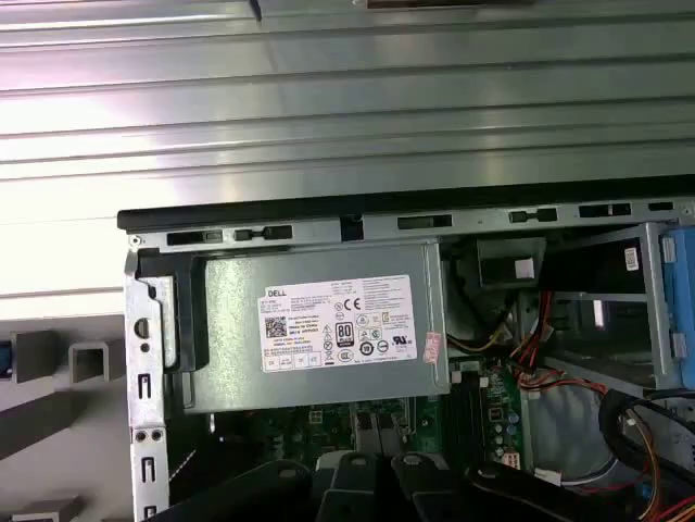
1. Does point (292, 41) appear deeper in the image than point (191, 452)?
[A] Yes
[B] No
[A] Yes
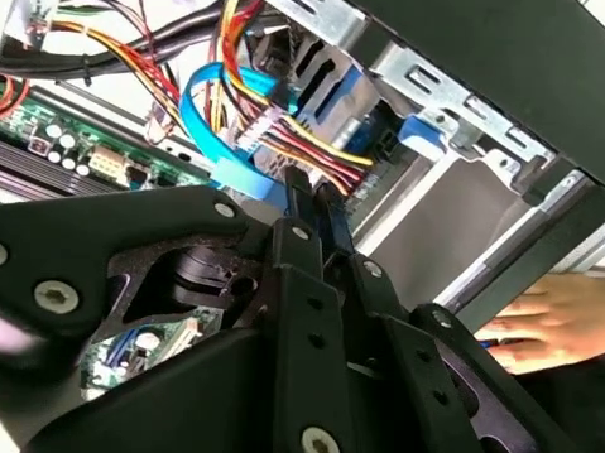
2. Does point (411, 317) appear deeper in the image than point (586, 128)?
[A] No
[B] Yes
[A] No
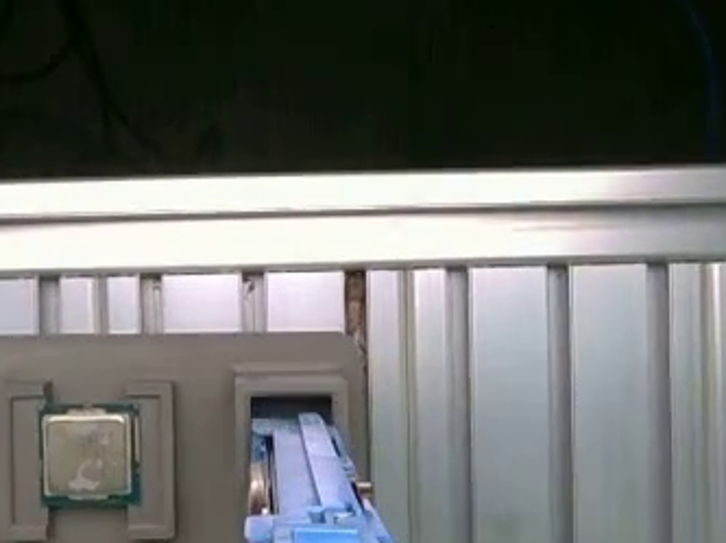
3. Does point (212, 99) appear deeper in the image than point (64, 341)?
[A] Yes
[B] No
[A] Yes
